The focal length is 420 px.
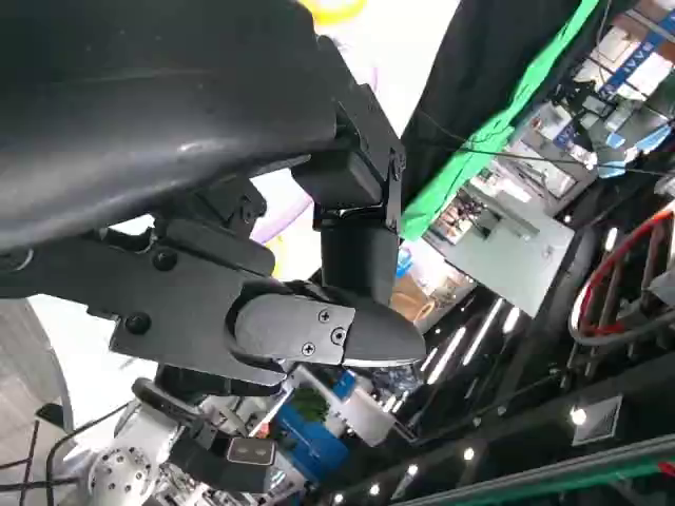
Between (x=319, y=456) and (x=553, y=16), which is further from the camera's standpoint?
(x=319, y=456)

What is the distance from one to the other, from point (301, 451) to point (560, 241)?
14.573ft

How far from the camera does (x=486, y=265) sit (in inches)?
42.04

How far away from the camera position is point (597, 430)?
233.8 centimetres

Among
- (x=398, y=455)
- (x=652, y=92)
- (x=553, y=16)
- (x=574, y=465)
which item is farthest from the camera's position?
(x=398, y=455)

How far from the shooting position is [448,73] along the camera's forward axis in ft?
2.370

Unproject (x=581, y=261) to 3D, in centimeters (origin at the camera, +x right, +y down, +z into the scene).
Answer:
(218.2, 6.7, 377.7)

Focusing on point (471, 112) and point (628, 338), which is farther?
point (628, 338)

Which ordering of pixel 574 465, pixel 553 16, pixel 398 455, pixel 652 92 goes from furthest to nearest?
pixel 398 455 → pixel 574 465 → pixel 652 92 → pixel 553 16

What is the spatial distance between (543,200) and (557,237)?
2420mm

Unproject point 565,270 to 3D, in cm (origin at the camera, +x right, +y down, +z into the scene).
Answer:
(206.1, 14.6, 382.6)

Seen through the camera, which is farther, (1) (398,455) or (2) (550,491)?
(1) (398,455)

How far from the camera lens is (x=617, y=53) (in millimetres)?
2785

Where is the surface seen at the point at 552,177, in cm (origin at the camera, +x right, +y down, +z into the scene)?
(163.0, -60.5, 322.5)

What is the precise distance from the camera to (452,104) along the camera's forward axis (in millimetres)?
772

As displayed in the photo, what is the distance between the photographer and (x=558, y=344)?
338.0 cm

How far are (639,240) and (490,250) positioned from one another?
9.161 ft

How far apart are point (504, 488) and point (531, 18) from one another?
270.3 cm

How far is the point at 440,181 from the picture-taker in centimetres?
85.0

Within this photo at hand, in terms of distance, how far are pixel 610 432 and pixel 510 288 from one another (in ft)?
6.040

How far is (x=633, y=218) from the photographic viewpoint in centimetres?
349.4

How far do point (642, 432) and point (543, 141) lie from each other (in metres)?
1.964

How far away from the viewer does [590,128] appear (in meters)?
0.944
